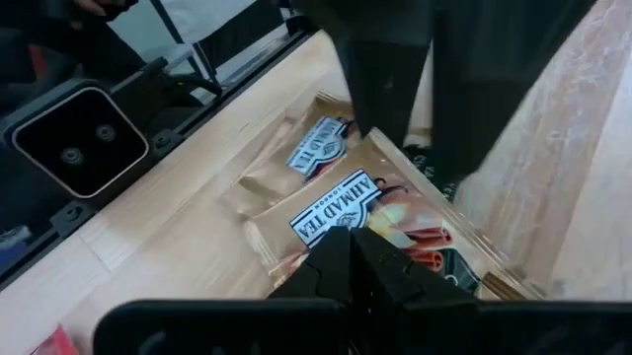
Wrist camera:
Camera-wise, pixel [434, 189] or pixel [599, 31], which is closer?
=> pixel [434, 189]
Camera-wise, pixel [540, 281] or pixel [286, 54], which is closer?
=> pixel [540, 281]
Camera-wise, pixel [153, 84] or pixel [443, 188], which is closer?
=> pixel [443, 188]
What is the Euclidean distance between pixel [443, 188] and pixel [286, 54] (m)? Just the number.
=> 0.136
